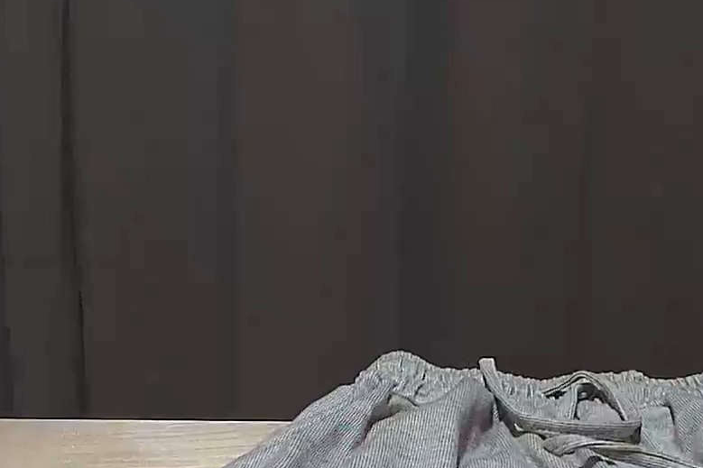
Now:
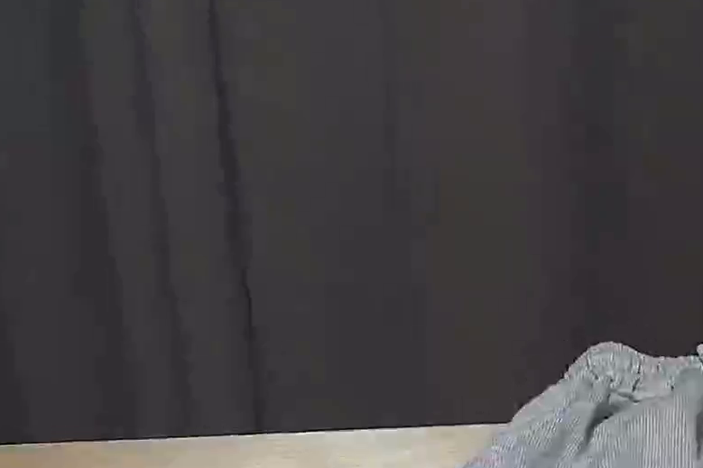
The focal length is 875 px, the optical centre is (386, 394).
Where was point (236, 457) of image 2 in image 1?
[27, 437]
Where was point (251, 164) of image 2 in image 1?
[90, 165]
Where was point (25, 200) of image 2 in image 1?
out of view
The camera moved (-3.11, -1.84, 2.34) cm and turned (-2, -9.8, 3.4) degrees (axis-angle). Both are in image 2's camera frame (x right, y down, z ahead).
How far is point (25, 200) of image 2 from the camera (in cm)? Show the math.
Match in image 1: out of view, so can't triangulate
Depth by eye: about 109.6 cm
